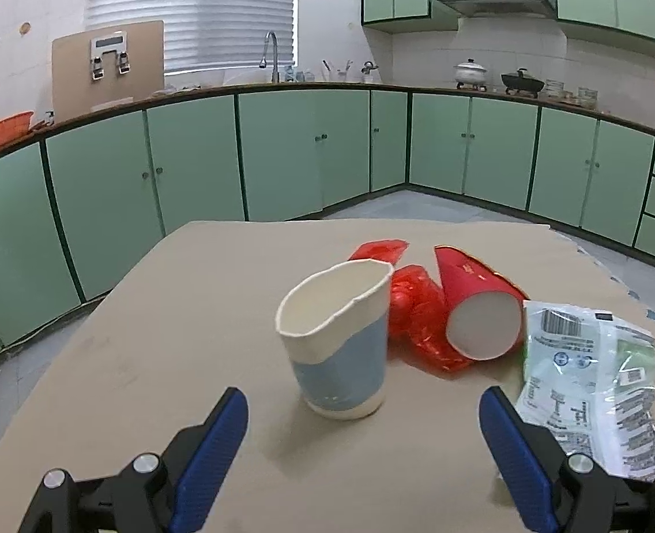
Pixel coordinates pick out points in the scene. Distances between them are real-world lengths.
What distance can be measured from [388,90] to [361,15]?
0.958 metres

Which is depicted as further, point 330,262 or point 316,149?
point 316,149

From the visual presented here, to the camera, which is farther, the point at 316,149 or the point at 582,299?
the point at 316,149

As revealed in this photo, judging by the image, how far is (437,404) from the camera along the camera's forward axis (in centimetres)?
19.6

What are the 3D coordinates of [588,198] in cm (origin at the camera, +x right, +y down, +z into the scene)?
(151.3, -44.5, 165.0)

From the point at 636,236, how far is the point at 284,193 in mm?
2041

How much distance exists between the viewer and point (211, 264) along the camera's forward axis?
397 mm

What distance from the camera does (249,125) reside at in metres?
1.574

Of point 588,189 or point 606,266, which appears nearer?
point 606,266

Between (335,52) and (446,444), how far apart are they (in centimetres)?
285.2

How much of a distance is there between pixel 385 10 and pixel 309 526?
120.66 inches

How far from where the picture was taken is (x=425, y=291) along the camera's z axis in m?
0.236

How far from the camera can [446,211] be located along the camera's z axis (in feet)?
7.105

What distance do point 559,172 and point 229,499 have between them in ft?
7.377

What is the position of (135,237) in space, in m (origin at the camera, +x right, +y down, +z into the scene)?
(-0.827, -0.142, 1.359)

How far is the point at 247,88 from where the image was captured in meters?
1.489

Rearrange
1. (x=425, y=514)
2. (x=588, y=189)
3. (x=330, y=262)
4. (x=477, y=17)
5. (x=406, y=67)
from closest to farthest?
(x=425, y=514)
(x=330, y=262)
(x=588, y=189)
(x=477, y=17)
(x=406, y=67)

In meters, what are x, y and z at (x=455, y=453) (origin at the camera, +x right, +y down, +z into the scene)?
(0.068, 0.100, 0.162)

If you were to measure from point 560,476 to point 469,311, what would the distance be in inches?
6.11

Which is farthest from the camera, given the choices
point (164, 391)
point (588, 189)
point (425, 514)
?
point (588, 189)

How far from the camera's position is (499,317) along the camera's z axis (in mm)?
203

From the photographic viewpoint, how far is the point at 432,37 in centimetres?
249.4

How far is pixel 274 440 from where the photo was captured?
0.181 m
